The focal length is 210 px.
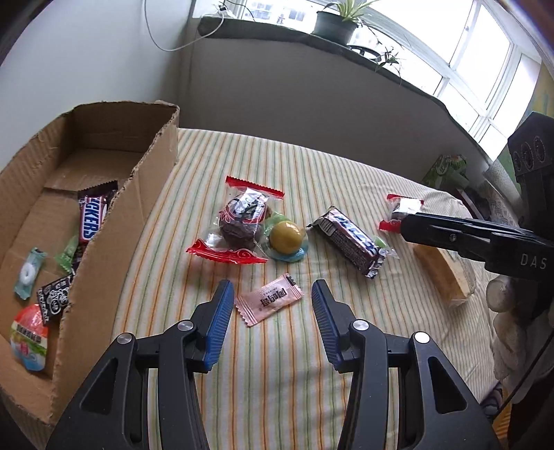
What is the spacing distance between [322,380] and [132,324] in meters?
0.124

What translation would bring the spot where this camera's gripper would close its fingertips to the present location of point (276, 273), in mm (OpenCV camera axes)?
(3, -3, 23)

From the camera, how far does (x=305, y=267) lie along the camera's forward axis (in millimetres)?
163

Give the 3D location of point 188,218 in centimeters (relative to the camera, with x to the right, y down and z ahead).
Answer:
(-6.8, -1.0, 16.2)

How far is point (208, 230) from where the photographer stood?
16.0 centimetres

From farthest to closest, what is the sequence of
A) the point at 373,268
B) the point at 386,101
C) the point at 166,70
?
the point at 386,101 > the point at 166,70 > the point at 373,268

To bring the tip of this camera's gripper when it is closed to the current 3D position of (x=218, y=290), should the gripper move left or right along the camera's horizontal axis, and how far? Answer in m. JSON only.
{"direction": "left", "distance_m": 0.027}

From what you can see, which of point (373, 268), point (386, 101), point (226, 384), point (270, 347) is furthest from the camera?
point (386, 101)

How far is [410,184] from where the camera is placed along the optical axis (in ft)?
1.053

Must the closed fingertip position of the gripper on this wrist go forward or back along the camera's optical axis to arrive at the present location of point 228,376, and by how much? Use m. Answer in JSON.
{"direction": "back", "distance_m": 0.031}

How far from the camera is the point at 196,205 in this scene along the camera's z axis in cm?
17.3

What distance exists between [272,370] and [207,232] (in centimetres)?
10.9

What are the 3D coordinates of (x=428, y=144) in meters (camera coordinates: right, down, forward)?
(0.633, -0.348, 0.646)

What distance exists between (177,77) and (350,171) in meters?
0.562

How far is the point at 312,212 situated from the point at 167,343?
17.0cm

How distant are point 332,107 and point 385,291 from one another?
60.3cm

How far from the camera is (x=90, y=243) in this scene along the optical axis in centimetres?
6.6

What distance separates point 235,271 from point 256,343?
5.2cm

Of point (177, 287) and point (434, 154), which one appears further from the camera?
point (434, 154)

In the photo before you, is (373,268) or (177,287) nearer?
(177,287)

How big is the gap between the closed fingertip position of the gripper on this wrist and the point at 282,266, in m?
0.030

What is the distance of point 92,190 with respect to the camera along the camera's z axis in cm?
12.8

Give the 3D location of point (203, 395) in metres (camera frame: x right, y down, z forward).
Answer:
(-0.039, 0.093, 0.088)

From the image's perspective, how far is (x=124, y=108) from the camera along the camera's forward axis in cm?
15.1

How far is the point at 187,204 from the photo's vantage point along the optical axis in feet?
0.559

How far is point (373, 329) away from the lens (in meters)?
0.070

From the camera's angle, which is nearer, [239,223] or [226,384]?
[226,384]
